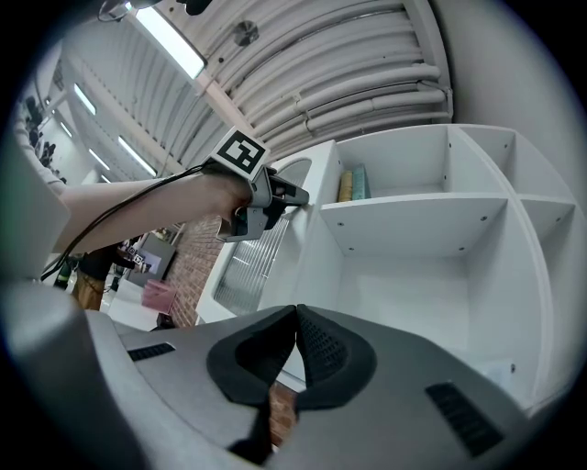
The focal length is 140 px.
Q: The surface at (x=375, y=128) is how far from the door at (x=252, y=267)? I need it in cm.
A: The distance is about 126.3 cm.
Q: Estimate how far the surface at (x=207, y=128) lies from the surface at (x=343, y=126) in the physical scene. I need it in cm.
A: They're about 195.6 cm apart.
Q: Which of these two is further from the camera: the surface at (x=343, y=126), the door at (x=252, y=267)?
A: The surface at (x=343, y=126) lies farther out.
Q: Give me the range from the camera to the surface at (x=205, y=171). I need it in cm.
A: 16.9 cm from the camera.
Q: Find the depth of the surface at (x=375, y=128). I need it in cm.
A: It's 83.3 cm away.
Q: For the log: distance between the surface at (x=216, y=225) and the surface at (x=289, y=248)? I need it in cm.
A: About 161.8 cm, straight-line.
